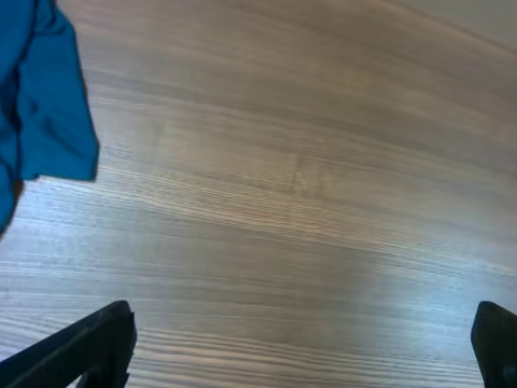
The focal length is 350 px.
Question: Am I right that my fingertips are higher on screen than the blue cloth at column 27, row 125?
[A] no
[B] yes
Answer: [A]

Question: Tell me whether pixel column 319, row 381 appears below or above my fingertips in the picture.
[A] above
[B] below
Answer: [B]

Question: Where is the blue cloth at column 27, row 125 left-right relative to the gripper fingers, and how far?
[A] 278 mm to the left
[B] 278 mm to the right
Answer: [A]

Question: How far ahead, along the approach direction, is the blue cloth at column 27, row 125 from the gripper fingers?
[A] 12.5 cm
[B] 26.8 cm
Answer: [B]

